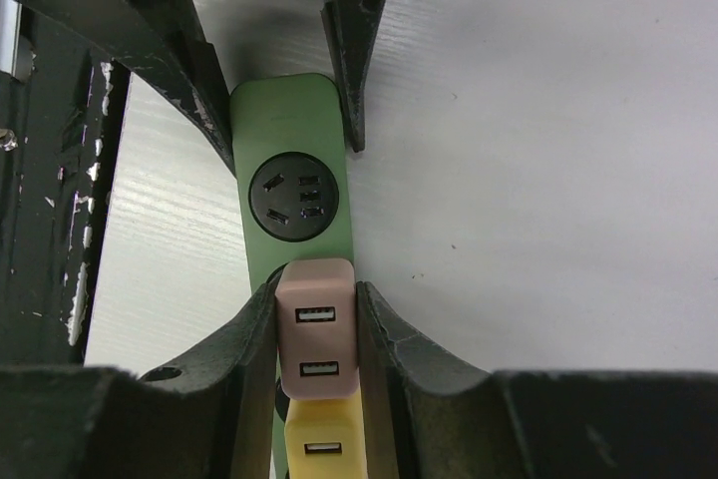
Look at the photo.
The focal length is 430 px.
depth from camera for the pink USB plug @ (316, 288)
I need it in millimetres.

134

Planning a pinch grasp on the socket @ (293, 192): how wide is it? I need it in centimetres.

3.6

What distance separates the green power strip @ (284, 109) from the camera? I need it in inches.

6.8

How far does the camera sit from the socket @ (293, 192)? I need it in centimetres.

17.4

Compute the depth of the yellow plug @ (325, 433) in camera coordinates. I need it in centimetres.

14.6

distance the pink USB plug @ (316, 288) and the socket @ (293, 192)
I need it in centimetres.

5.4

